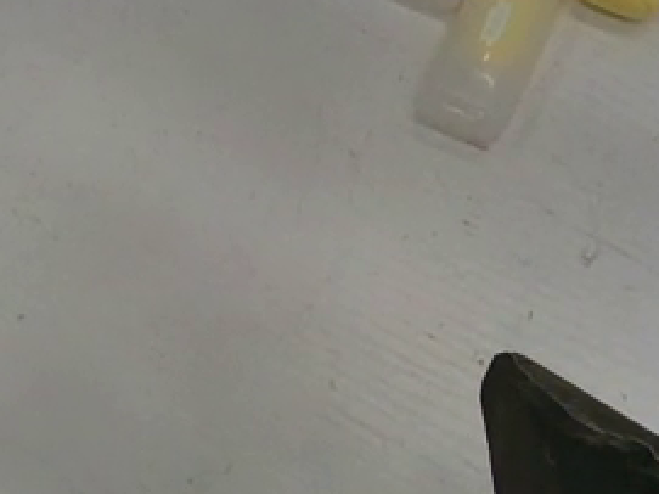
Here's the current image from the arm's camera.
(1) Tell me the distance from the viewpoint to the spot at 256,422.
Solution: 244 millimetres.
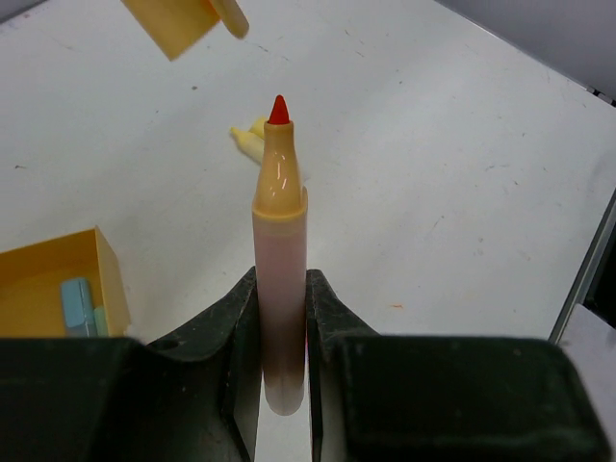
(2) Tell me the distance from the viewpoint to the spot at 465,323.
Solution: 374 millimetres.
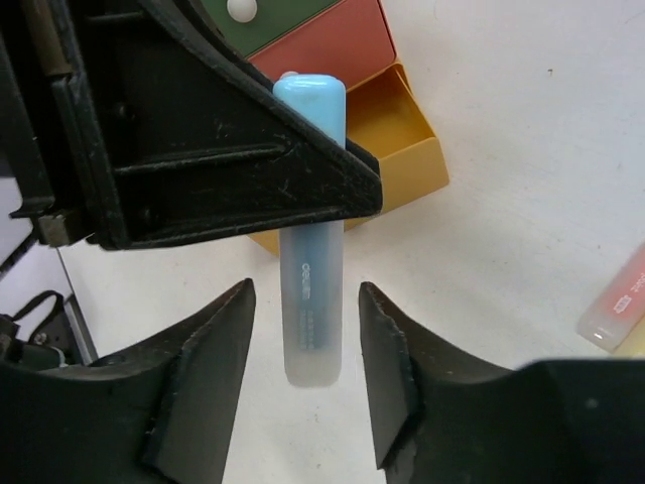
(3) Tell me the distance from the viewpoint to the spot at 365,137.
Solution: 429 millimetres.
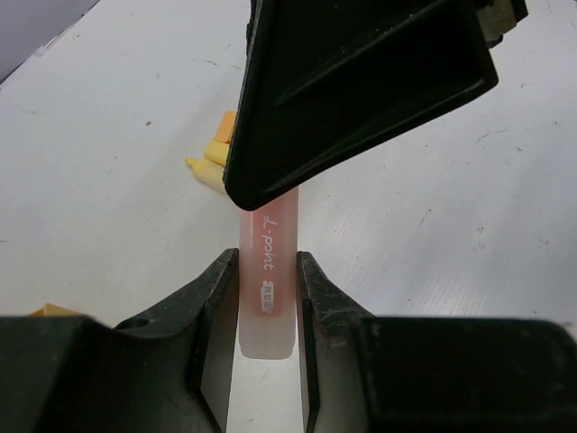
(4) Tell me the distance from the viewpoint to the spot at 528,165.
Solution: 344 millimetres.
